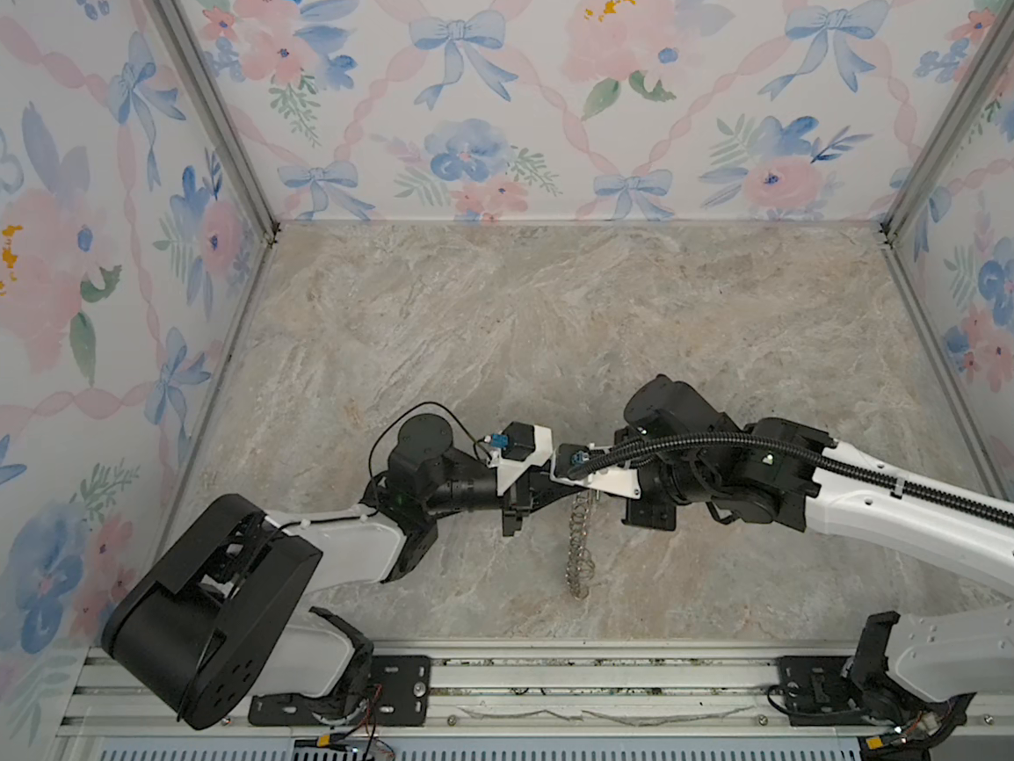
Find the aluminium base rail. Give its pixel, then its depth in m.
(492, 715), 0.744 m
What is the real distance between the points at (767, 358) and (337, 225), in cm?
80.2
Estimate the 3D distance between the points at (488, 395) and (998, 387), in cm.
77.4
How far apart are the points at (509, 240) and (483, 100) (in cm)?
26.2
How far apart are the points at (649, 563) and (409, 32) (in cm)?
82.6
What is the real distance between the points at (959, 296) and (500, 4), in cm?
87.5
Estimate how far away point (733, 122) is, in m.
1.106
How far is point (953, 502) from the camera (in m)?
0.475
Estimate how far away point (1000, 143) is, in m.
0.988
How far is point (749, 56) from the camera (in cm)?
101.6
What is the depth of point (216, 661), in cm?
42.4
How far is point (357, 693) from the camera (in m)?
0.664
